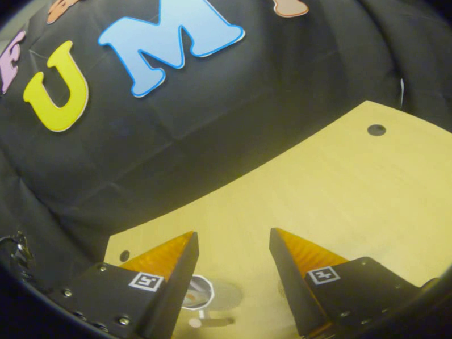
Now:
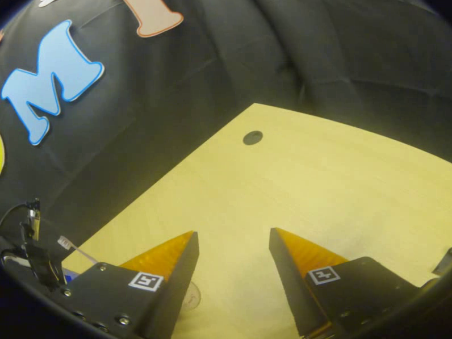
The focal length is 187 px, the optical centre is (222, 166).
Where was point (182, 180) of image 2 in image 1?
[308, 158]
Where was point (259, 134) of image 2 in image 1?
[382, 128]
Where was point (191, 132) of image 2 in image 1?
[313, 115]
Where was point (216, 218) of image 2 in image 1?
[354, 195]
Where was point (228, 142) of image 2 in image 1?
[352, 130]
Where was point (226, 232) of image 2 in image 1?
[366, 208]
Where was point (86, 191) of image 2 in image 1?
[189, 156]
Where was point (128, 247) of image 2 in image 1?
[238, 220]
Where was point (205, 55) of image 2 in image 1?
[330, 46]
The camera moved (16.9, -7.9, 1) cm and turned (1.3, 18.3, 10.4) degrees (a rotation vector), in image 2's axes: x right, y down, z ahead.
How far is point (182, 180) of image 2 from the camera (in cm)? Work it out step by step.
Same point in image 1: (308, 158)
Lens distortion: too large to triangulate
Estimated depth ≈ 48.3 cm
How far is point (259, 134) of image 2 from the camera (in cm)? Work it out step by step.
Same point in image 1: (382, 128)
Lens distortion: too large to triangulate
Estimated depth ≈ 47.3 cm
